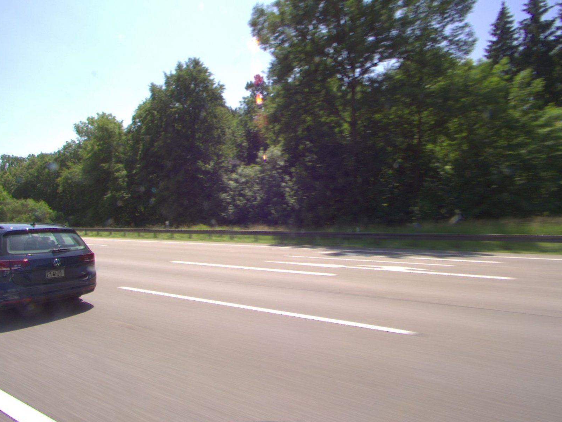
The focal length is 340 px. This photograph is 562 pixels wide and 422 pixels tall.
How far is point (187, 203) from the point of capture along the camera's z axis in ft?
140

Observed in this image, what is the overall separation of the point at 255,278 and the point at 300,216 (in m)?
25.2

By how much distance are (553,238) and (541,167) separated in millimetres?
14032

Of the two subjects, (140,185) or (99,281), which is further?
(140,185)

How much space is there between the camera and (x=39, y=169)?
65329 millimetres

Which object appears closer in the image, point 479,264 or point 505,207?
point 479,264

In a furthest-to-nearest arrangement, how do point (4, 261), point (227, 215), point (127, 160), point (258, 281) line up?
point (127, 160), point (227, 215), point (258, 281), point (4, 261)

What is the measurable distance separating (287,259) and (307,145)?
21.7m

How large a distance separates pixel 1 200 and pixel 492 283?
223 ft

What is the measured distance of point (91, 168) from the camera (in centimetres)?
4934

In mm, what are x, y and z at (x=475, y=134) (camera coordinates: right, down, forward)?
(16308, -6126, 29802)

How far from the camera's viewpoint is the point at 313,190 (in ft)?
104

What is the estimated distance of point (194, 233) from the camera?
83.7 feet

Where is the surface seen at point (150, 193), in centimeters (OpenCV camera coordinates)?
(-1742, -226, 4527)

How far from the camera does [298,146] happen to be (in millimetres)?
37080

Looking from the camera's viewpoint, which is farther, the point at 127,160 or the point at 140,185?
the point at 127,160

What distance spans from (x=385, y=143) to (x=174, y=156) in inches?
907

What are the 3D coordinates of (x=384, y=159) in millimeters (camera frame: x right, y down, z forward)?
(8150, -3923, 27805)

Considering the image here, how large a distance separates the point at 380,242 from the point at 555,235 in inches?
332

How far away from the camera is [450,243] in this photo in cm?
1744

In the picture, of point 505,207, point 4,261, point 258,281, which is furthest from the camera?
point 505,207

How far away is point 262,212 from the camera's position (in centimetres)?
3464

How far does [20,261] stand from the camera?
13.9 ft
